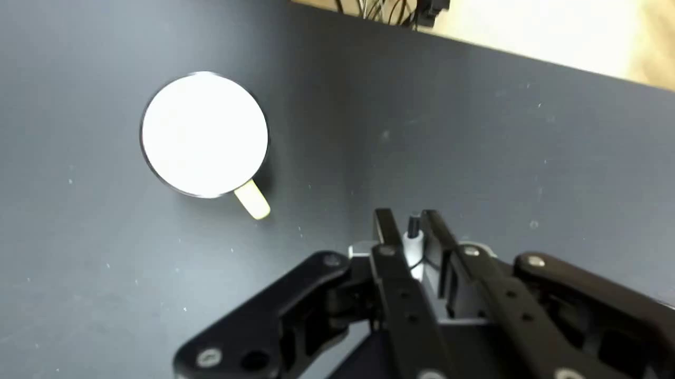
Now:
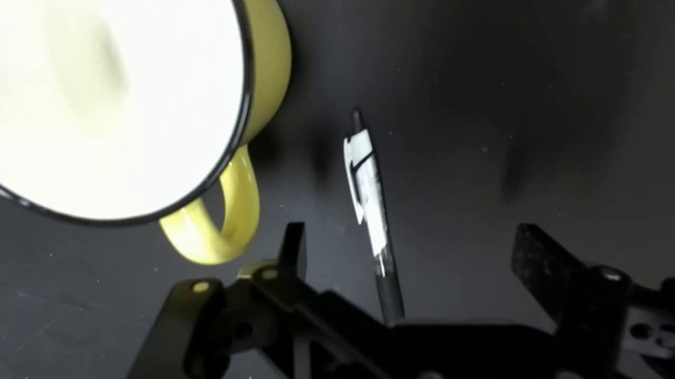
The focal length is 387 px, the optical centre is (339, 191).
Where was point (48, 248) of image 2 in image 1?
[109, 264]
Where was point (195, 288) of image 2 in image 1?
on the gripper
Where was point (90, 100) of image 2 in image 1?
[211, 160]
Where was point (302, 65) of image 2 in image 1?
[270, 158]
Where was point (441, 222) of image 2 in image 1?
[338, 233]
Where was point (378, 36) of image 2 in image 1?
[304, 146]
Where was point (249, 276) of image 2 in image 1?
on the gripper
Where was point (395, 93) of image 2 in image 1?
[312, 171]
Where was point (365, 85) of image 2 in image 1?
[299, 167]
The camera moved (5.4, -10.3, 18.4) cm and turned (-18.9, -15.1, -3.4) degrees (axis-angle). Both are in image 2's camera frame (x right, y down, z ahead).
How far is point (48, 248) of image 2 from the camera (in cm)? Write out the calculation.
In image 1: (109, 264)
Lens distortion: small
Without the rotation = (109, 264) rotated by (18.9, 15.1, 3.4) degrees = (232, 124)
Shift in x = 232 - 48 = 184 px
Pixels from centre = 232 - 339 = -107 px
Depth = (focal length * move right - pixels from centre * move ahead) / shift = (387 * 5.4 - (-107) * 18.4) / 184 = (2089.8 - (-1968.8)) / 184 = 4058.6 / 184 = 22.1 cm
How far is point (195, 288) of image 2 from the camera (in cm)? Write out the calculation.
In image 1: it moves with the camera, so can't triangulate
Estimated depth: about 10.4 cm
